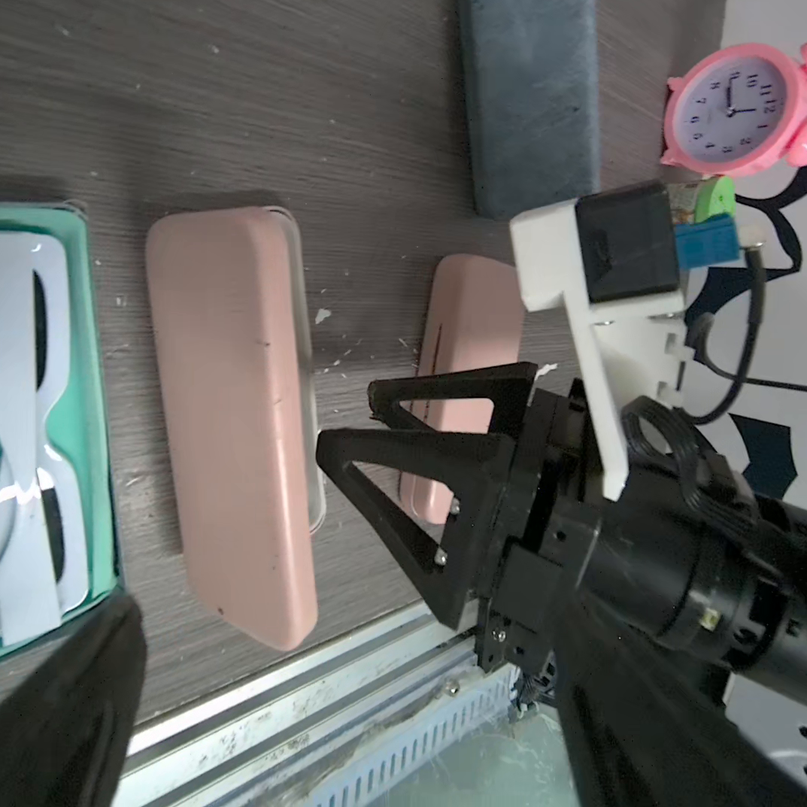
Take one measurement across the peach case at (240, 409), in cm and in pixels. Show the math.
True size ≈ 15.8 cm
Opposite edges: (218, 211), (266, 644)
Size in the image = √((266 − 218)² + (644 − 211)²) = 436 px
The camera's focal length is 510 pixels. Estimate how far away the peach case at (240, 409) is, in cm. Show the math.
Depth = focal length × true size / size in the image = 510 × 15.8 / 436 = 18.5 cm
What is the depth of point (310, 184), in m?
0.270
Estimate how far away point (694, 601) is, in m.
0.155
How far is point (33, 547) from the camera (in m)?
0.189
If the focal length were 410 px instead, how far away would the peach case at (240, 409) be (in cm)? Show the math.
Depth = focal length × true size / size in the image = 410 × 15.8 / 436 = 14.9 cm
